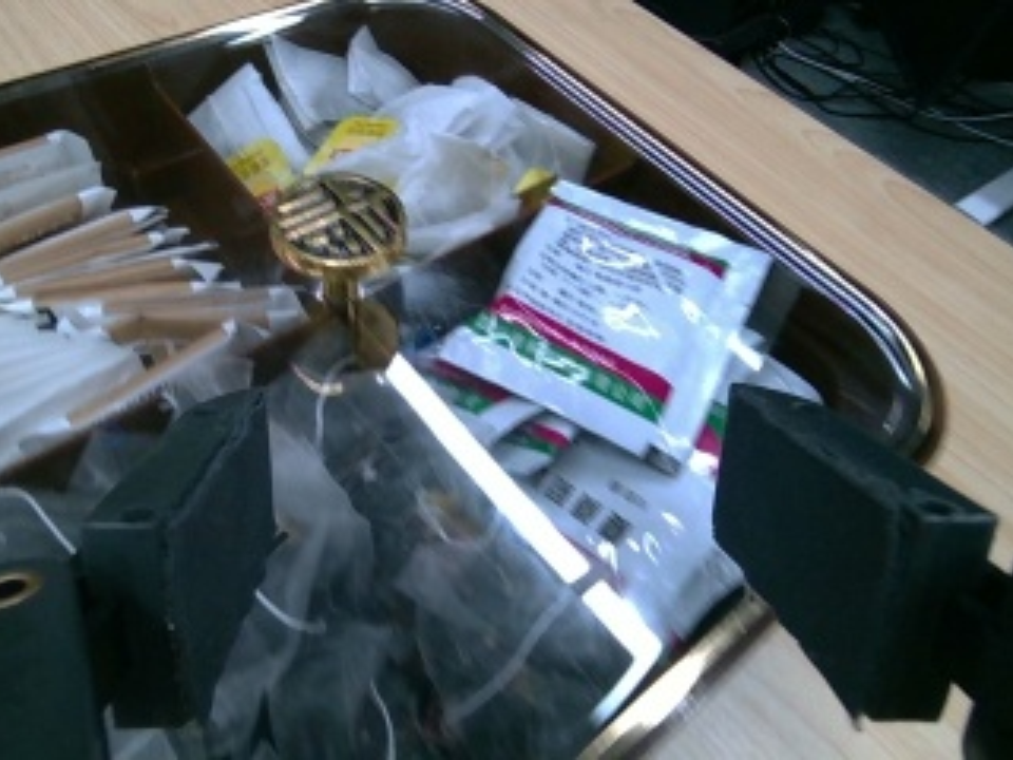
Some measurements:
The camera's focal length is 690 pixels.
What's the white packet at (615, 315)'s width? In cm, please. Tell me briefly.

It measures about 6.6 centimetres.

